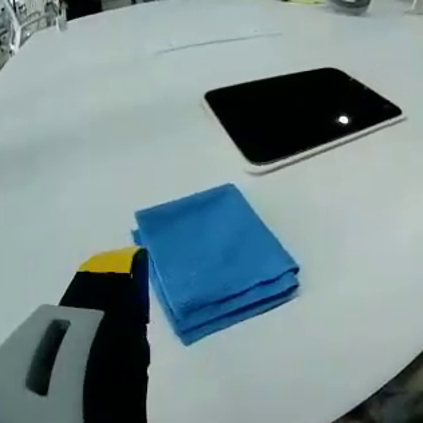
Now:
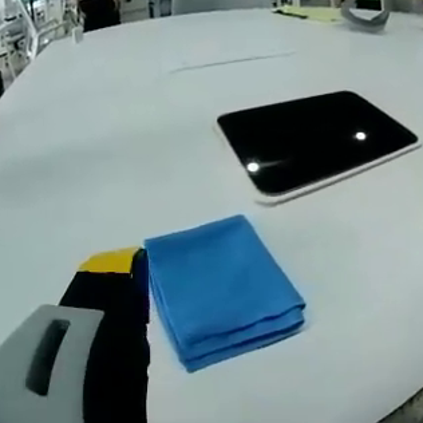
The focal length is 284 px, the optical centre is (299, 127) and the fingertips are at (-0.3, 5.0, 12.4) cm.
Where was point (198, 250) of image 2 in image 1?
[189, 219]
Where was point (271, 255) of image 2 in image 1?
[262, 221]
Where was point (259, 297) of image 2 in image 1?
[252, 263]
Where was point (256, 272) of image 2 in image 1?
[248, 238]
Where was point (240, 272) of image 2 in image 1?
[232, 239]
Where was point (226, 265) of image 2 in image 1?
[218, 232]
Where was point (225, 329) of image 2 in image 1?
[220, 297]
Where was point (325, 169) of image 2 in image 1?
[313, 139]
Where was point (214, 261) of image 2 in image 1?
[205, 229]
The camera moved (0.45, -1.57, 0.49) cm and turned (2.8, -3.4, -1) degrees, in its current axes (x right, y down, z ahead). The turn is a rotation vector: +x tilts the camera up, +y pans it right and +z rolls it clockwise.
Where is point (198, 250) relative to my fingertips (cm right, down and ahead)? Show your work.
In image 1: (189, 219)
Lens distortion: too large to triangulate
Estimated depth ≈ 18.8 cm
Right of the camera ≈ -7.5 cm
Down from the camera ≈ 9.2 cm
From the fingertips = (right, down, depth) − fingertips = (-7.5, 9.2, 18.8) − (-0.3, 5.0, 12.4) = (-7.2, 4.2, 6.4) cm
If I closed now, would that point be between the fingertips? no
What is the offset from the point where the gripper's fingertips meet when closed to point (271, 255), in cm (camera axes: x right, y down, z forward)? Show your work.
In image 1: (262, 221)
Lens distortion: too large to triangulate
Estimated depth ≈ 19.5 cm
Right of the camera ≈ -2.1 cm
Down from the camera ≈ 9.4 cm
From the fingertips = (right, down, depth) − fingertips = (-2.1, 9.4, 19.5) − (-0.3, 5.0, 12.4) = (-1.8, 4.4, 7.1) cm
If I closed now, would that point be between the fingertips? no
